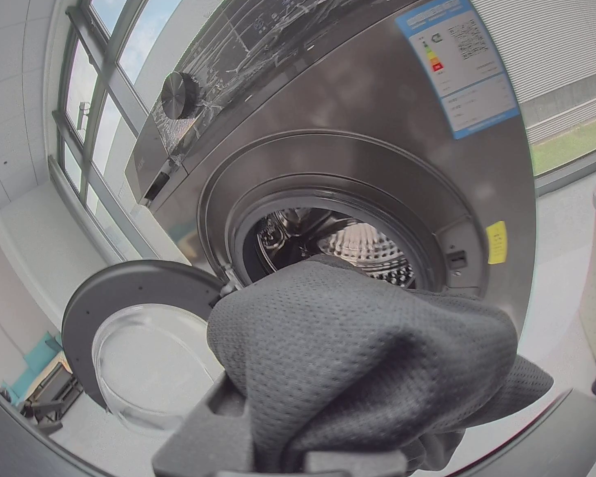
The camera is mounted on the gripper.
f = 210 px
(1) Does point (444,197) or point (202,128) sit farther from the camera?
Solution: point (202,128)
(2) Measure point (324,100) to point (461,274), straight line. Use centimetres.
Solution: 24.9
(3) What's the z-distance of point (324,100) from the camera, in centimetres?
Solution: 16.9
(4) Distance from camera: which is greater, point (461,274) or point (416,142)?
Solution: point (461,274)
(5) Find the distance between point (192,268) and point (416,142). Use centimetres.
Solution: 40.4
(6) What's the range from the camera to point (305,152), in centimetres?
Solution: 21.4
